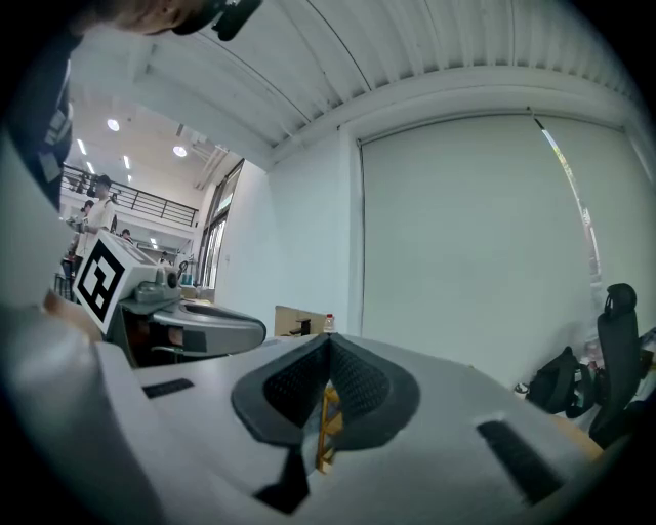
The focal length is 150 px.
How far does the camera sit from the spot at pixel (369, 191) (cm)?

121.6 cm.

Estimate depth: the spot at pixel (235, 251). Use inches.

79.4 in.

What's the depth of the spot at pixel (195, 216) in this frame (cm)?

540.6 cm.

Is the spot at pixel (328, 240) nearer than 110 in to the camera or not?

Yes.

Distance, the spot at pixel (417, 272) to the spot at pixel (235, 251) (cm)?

222.8 cm.

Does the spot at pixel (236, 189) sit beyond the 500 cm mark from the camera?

No.

